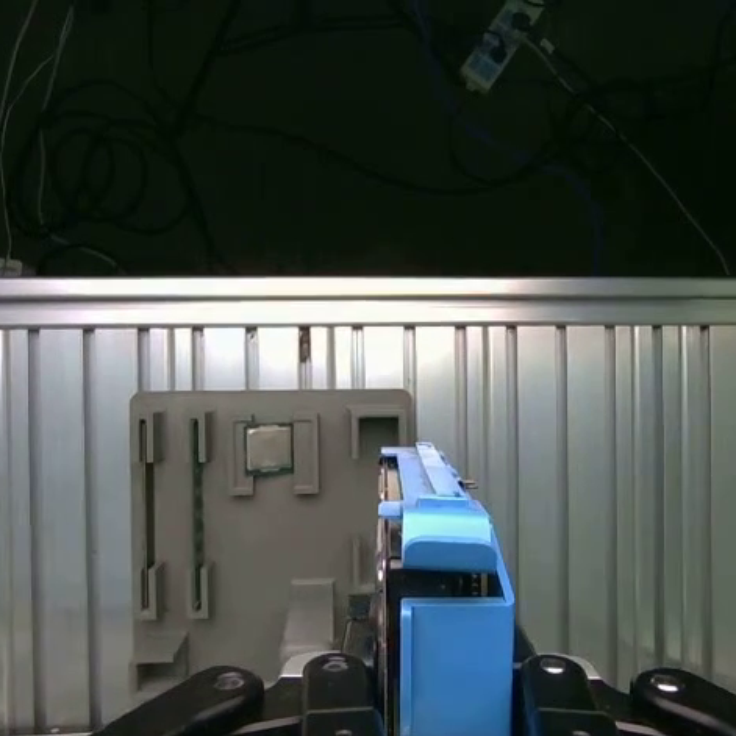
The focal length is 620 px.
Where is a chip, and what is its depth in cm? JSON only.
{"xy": [267, 449], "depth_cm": 45.2}
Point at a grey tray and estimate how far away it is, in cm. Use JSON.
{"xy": [235, 547], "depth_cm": 45.7}
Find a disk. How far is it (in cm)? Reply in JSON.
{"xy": [441, 610], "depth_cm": 10.5}
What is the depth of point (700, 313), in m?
0.498
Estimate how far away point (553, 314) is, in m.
0.488
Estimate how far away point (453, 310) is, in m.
0.482
